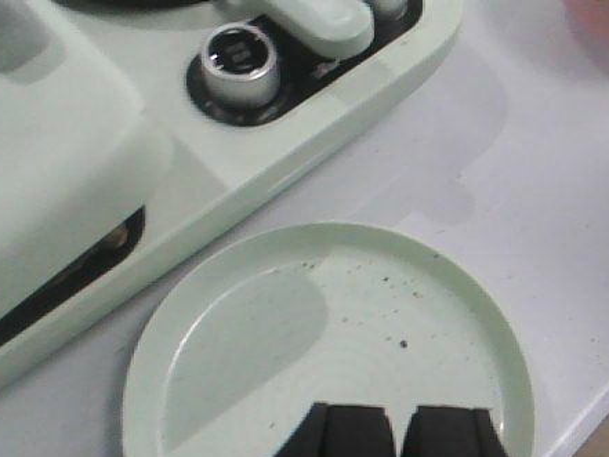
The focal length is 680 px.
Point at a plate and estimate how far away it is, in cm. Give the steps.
Position in the image: (337, 314)
Opposite edges: (123, 402), (512, 332)
Size in the image = √((512 - 123)² + (402 - 332)²) = 395 px
True size ≈ 18.2 cm
Distance from the camera = focal length · true size / size in the image = 680 · 18.2 / 395 = 31.3 cm
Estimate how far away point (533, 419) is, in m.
0.317
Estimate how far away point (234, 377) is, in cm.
32.1
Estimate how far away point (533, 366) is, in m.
0.347
